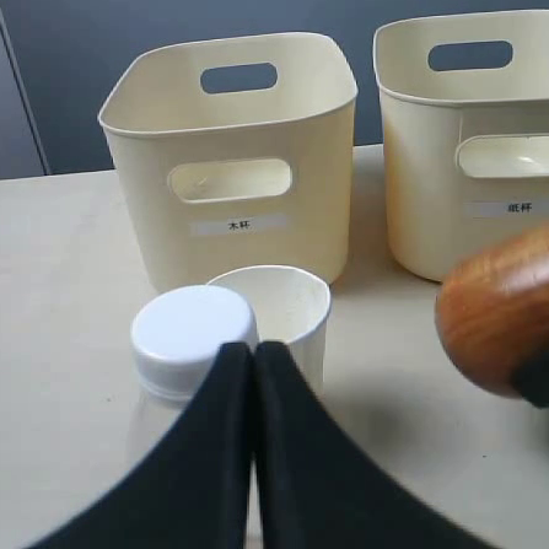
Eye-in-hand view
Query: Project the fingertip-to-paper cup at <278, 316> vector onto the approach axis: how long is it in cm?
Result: Approximately 20.4 cm
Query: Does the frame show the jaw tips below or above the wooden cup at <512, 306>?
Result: Below
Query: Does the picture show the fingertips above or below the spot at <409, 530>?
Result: Above
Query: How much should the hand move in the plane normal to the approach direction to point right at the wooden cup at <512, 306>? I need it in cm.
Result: Right: 11.6 cm / down: 5.4 cm
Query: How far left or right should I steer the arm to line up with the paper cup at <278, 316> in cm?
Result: Right: 1.7 cm
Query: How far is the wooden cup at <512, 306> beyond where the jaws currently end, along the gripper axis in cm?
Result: Approximately 13.7 cm
